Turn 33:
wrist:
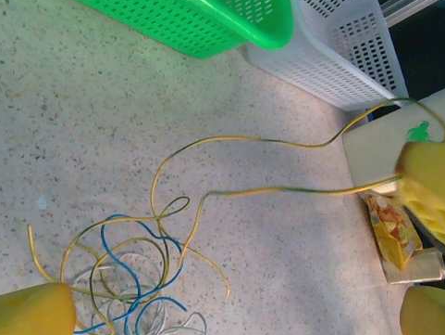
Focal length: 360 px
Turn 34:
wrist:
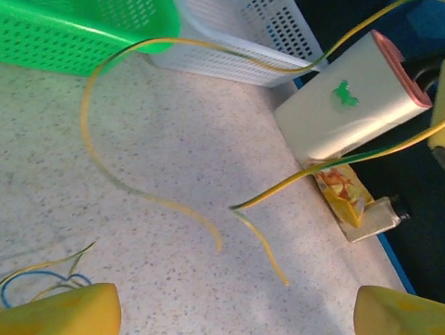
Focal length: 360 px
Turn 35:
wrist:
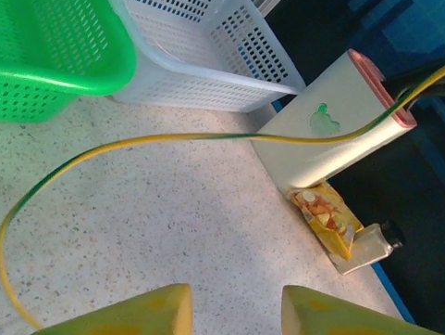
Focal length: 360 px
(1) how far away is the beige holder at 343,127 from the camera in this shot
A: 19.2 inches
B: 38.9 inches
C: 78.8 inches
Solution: A
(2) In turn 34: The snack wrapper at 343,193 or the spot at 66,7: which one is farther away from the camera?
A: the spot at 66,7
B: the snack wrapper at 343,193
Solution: B
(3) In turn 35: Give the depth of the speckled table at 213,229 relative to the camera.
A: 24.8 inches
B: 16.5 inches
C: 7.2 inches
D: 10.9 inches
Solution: B
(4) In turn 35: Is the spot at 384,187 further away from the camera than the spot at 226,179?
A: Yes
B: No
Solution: A
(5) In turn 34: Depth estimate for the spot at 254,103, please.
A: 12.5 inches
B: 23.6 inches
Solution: B
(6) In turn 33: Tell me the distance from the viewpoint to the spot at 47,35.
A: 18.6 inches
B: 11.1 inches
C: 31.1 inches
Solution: B
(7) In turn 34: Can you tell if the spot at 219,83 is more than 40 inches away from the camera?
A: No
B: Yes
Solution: A
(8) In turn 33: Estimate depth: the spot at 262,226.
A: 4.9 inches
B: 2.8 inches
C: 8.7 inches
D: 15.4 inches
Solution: D
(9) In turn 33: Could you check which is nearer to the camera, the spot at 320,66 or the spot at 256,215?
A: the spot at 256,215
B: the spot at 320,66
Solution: A
